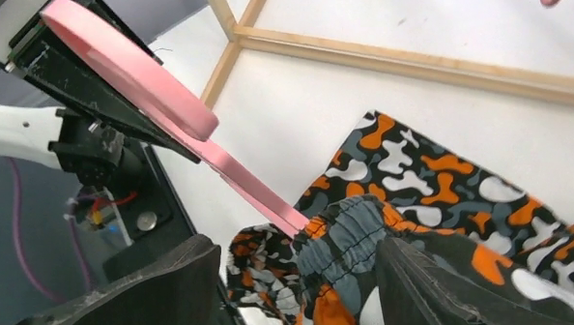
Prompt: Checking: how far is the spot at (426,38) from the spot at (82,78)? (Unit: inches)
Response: 19.9 inches

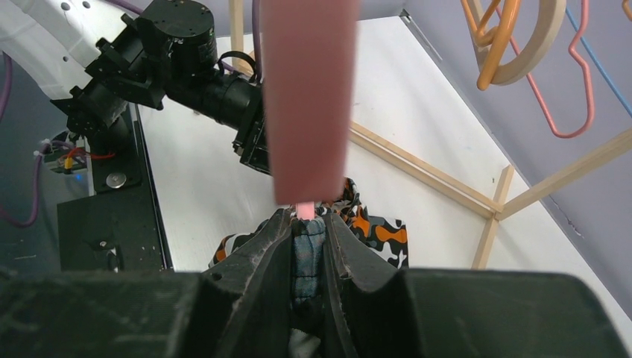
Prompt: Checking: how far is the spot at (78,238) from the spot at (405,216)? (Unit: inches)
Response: 21.0 inches

